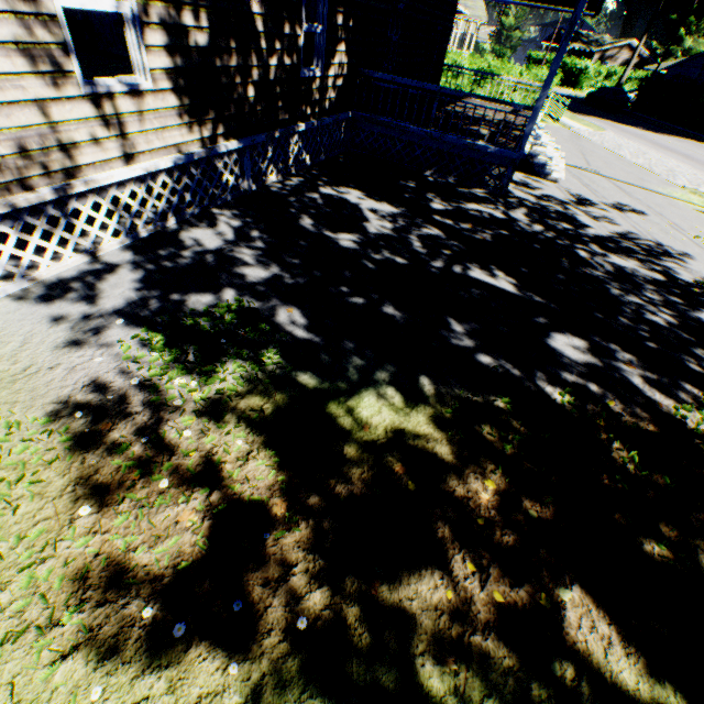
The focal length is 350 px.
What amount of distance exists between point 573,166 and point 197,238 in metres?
15.0

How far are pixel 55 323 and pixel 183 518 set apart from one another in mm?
3010

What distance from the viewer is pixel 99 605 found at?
2357mm

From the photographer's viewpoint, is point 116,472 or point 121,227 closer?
point 116,472

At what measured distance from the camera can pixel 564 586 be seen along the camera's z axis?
2836 millimetres

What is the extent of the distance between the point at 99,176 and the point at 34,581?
4669 millimetres

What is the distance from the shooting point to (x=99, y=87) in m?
4.34

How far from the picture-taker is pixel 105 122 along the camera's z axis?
4559 millimetres

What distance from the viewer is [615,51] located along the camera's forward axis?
196 feet

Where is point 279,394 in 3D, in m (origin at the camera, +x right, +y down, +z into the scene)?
(-0.79, 0.46, 3.84)

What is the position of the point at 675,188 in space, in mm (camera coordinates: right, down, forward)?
(12582, -6345, 13672)

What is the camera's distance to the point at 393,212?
799 cm

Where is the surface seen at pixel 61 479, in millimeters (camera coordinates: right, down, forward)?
(-2399, 1048, 2902)

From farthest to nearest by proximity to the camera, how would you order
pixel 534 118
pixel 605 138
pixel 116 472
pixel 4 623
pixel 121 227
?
pixel 605 138 > pixel 534 118 > pixel 121 227 > pixel 116 472 > pixel 4 623

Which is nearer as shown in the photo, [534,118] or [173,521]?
[173,521]

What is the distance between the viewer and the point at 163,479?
9.89 feet

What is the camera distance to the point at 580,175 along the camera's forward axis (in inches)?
515

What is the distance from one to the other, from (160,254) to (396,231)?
4419mm

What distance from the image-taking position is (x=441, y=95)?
653 inches

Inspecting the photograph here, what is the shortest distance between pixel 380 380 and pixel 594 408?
8.83 ft

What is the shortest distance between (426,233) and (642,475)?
5.51m

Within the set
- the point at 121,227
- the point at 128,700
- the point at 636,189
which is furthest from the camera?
the point at 636,189

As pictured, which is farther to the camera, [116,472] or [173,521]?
[116,472]
